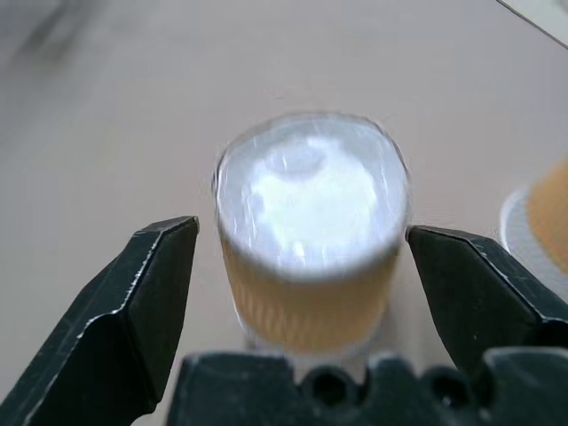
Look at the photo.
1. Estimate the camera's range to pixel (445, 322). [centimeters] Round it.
about 8 cm
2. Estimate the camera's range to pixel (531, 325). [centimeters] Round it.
about 6 cm
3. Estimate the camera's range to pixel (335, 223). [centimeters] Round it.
about 9 cm
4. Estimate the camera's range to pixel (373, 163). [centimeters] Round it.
about 9 cm
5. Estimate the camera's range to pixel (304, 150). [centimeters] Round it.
about 10 cm
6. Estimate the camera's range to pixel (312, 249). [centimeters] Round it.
about 9 cm
